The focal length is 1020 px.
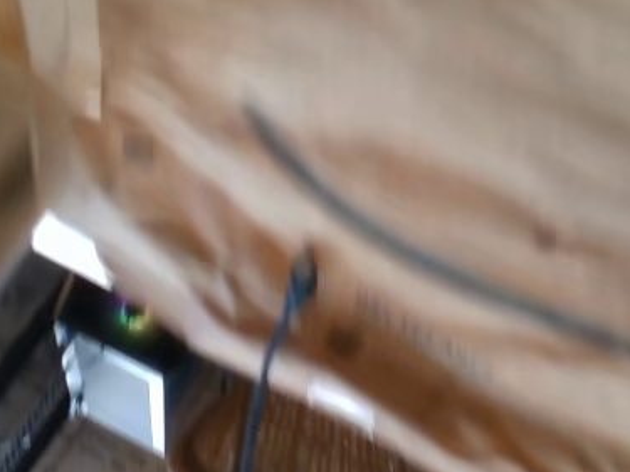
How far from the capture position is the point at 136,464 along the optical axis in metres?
2.637

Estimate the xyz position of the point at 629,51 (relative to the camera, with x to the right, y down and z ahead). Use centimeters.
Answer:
(10.8, -6.4, 35.6)

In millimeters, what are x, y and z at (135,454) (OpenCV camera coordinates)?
(-465, 565, 2647)

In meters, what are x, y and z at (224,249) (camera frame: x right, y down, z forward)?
(-0.054, 0.008, 0.612)

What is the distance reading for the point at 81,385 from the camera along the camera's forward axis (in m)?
2.128

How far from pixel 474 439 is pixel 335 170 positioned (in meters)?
0.231

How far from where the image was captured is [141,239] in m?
0.644

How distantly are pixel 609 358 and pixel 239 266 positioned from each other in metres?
0.223

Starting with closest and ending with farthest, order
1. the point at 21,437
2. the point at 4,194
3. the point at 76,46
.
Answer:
1. the point at 76,46
2. the point at 4,194
3. the point at 21,437

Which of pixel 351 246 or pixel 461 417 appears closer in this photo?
pixel 351 246

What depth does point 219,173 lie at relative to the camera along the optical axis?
552 millimetres

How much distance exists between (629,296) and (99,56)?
0.283 m

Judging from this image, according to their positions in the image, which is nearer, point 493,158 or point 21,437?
point 493,158

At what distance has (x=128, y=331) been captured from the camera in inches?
75.11

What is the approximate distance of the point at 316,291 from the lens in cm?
60.6

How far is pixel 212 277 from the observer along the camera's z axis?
25.20 inches

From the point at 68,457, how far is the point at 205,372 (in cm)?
79.1

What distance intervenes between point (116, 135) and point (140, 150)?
0.050ft

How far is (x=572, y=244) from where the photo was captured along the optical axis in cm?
46.0

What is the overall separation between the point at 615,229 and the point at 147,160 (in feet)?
0.863

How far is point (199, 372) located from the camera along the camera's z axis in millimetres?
2004

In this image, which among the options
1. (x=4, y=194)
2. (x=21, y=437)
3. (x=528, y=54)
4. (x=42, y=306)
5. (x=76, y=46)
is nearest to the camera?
(x=528, y=54)

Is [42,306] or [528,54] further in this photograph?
[42,306]
